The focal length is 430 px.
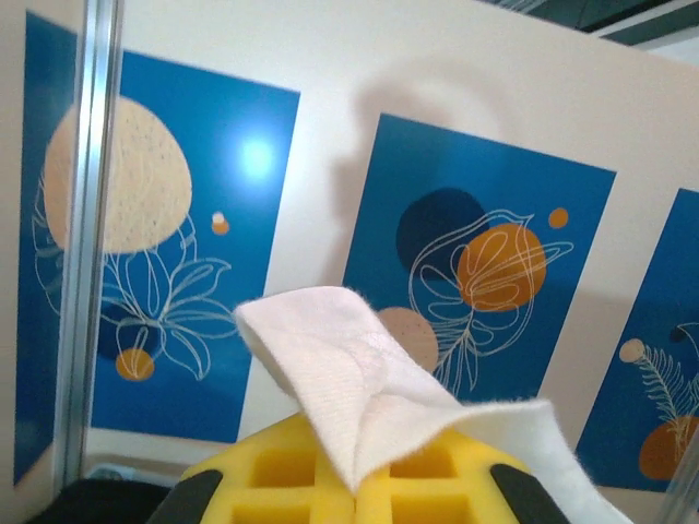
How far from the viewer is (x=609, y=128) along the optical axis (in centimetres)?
69.3

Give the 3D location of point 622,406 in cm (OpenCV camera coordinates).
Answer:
(53.8, 28.7, 84.1)

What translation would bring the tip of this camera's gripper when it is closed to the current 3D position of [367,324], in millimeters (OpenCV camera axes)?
(2, -20, 5)

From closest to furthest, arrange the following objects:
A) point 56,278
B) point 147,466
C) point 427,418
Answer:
point 427,418 < point 56,278 < point 147,466

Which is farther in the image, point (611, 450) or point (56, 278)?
point (611, 450)

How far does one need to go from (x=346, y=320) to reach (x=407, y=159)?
60.6cm

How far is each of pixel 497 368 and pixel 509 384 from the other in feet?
0.15

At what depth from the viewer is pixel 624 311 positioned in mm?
785

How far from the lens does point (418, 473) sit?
0.241 feet

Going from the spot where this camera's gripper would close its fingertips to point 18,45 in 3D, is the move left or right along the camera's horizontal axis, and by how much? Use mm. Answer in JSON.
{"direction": "left", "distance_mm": 345}

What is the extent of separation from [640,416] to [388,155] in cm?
73.1

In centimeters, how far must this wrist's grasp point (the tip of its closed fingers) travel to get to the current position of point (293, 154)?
59.7

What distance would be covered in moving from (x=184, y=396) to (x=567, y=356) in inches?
27.42

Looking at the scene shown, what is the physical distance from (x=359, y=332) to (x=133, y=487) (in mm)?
777

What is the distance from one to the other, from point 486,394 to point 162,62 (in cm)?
76.7

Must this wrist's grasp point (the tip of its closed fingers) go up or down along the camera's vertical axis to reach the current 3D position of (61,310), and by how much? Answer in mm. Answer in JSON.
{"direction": "down", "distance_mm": 38}

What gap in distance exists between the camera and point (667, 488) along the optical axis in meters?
0.91

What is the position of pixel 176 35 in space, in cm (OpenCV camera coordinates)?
(-24.1, -31.4, 59.0)

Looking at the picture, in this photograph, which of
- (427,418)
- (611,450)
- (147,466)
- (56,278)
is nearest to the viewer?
(427,418)

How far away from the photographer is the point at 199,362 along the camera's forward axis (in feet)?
2.37

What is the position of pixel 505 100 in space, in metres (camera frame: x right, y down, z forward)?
(0.241, -0.249, 0.664)

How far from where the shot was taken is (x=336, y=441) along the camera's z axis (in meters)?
0.07

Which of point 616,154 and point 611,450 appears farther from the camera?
point 611,450

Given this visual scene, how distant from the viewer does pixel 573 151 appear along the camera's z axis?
0.70 metres

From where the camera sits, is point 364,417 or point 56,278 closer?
point 364,417

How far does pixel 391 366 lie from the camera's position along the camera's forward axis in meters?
0.09

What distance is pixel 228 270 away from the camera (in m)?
0.69
